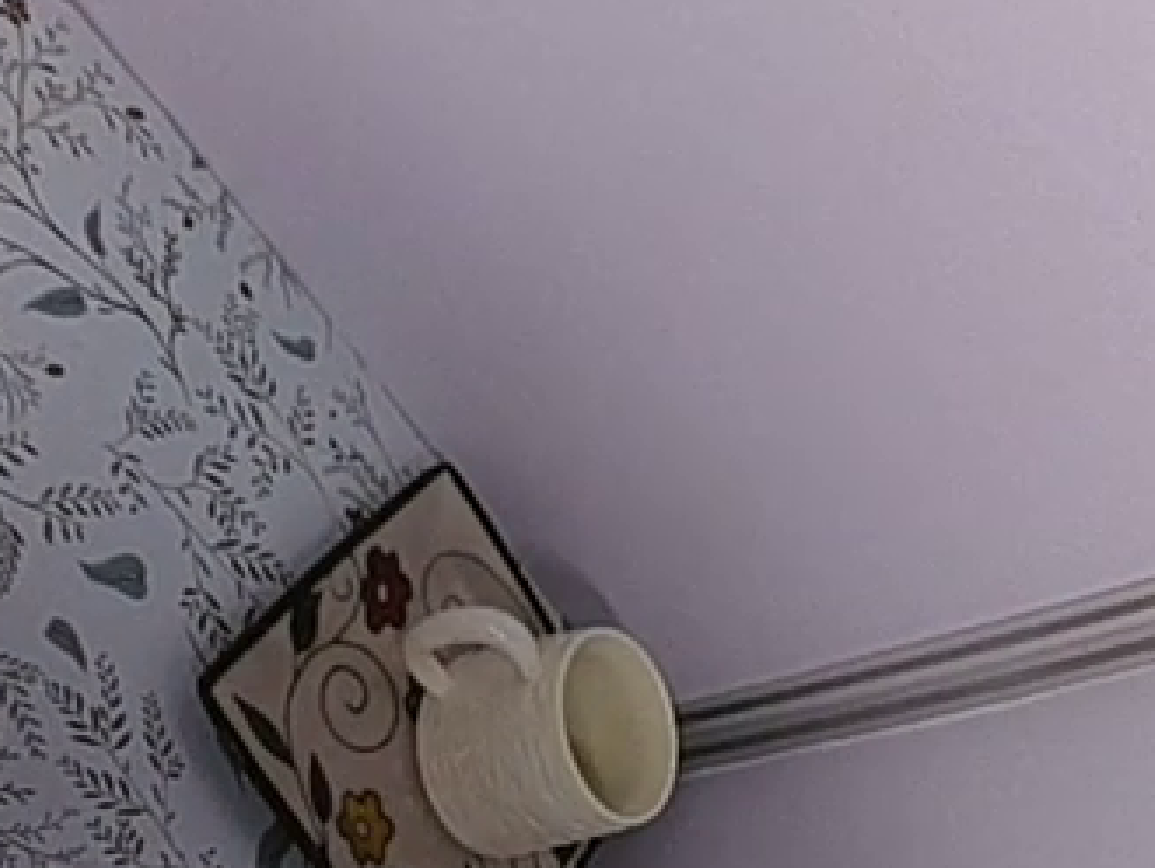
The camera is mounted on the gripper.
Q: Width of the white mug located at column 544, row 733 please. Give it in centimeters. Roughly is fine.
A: 12 centimetres
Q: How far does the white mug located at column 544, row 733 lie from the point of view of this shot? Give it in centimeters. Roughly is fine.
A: 50 centimetres
